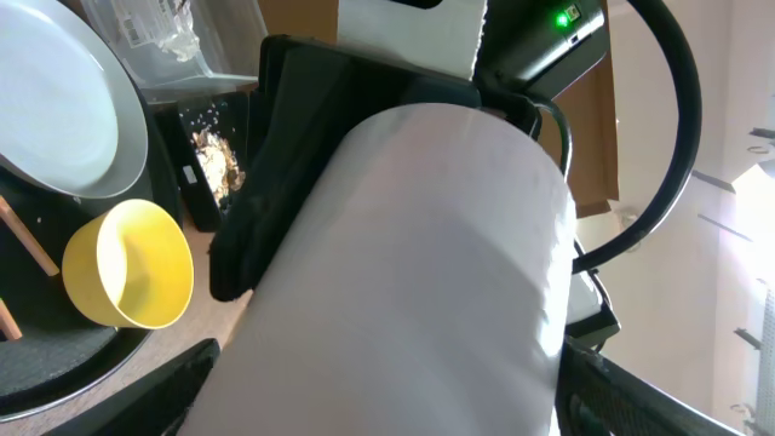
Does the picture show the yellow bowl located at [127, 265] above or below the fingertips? In the picture, the yellow bowl located at [127, 265] is above the fingertips.
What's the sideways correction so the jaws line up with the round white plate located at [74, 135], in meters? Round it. Should be 0.29 m to the left.
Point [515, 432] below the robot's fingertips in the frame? Yes.
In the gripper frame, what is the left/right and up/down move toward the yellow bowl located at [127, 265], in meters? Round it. You'd move 0.26 m to the left and 0.14 m down.
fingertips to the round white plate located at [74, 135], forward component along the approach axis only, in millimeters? Around 288 mm to go.
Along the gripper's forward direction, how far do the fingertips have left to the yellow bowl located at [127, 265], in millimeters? 255 mm from the fingertips.
